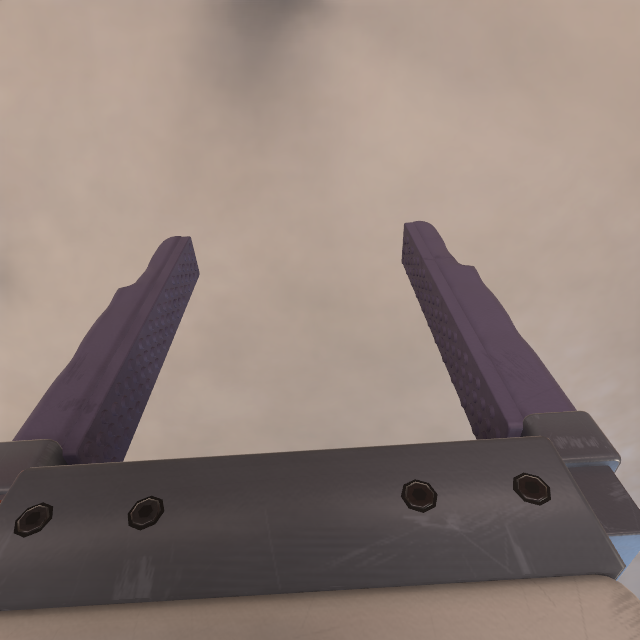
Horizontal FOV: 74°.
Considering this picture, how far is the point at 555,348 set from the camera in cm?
53.8

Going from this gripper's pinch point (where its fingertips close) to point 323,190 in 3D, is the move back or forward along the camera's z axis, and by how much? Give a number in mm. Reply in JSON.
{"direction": "forward", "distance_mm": 245}

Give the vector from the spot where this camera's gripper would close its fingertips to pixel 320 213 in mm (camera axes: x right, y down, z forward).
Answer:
(9, -79, 258)

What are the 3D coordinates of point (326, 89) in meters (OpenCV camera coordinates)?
(0.006, -0.197, 0.361)

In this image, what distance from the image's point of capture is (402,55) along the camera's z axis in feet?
1.142

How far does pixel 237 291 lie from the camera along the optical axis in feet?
1.553

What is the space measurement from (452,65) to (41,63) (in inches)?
13.31

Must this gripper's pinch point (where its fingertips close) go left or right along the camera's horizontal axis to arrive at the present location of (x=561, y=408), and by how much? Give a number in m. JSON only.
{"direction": "right", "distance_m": 0.055}

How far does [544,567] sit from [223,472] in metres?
0.042

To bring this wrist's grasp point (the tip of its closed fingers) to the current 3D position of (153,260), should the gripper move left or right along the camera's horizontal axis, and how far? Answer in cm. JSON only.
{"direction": "left", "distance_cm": 4.9}

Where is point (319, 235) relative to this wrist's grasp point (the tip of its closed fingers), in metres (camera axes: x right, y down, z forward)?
(0.008, -0.060, 0.272)

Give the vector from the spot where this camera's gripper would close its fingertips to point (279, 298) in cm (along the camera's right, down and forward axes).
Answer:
(-3.8, 0.3, 31.5)

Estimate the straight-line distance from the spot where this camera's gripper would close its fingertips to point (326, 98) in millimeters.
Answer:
258

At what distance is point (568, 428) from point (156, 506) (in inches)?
2.73

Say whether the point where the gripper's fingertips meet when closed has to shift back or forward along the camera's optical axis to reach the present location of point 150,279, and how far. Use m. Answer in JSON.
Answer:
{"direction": "back", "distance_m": 0.034}

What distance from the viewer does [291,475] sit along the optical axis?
0.198 ft

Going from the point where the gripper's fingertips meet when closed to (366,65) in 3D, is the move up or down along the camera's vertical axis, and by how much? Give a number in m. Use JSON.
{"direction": "up", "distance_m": 0.184}

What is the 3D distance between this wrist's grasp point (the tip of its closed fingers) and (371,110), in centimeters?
26.4

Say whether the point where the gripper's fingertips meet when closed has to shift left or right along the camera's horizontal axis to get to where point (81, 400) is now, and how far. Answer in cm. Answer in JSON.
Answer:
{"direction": "left", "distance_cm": 4.2}

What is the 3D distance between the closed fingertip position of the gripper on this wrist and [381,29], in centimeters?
27.3
